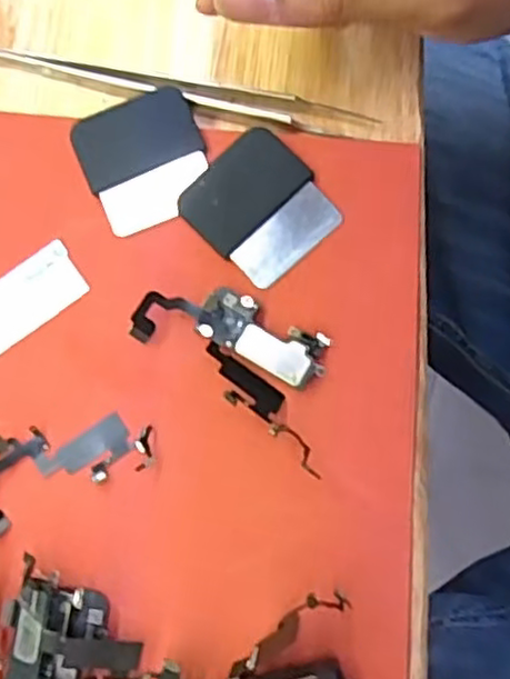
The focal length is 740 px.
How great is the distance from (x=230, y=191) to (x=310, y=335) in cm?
5.2

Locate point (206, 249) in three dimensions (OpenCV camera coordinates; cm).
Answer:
(-1.6, -2.9, 23.2)

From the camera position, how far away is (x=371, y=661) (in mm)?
219

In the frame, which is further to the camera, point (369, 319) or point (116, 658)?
point (369, 319)

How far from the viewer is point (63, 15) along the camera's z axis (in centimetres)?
25.2

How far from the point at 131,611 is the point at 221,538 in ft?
0.106

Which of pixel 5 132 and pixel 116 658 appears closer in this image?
pixel 116 658

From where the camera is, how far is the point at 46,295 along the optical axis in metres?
0.229

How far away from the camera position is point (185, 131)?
23.7 cm

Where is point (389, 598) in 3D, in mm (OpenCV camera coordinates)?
(37, 73, 225)

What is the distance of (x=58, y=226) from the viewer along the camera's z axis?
9.12 inches

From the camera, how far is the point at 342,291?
0.234 metres

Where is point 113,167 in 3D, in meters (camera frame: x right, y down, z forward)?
(-0.046, -0.056, 0.233)

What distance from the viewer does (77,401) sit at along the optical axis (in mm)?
225

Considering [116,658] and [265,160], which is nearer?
[116,658]

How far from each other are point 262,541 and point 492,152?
11.07 inches

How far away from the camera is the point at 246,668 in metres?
0.212

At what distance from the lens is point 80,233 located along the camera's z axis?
0.760 ft

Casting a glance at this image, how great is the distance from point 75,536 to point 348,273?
0.372ft

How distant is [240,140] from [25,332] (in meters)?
0.092

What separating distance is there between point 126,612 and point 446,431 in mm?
666
